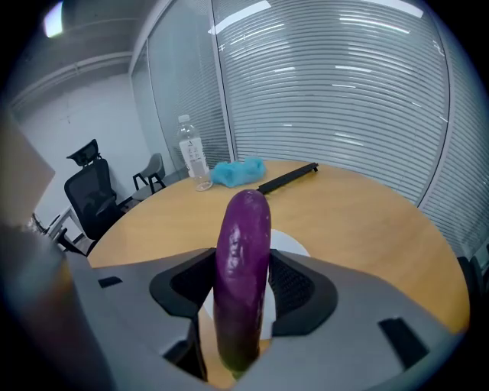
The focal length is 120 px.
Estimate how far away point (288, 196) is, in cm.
29.7
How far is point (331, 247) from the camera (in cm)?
16.3
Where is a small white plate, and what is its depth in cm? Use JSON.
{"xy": [297, 248], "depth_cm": 16.4}
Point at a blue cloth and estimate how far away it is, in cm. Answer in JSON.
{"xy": [237, 172], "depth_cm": 37.8}
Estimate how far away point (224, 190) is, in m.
0.362
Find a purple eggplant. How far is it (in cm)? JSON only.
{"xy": [243, 267], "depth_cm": 7.4}
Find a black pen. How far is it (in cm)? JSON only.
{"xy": [289, 176], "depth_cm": 33.2}
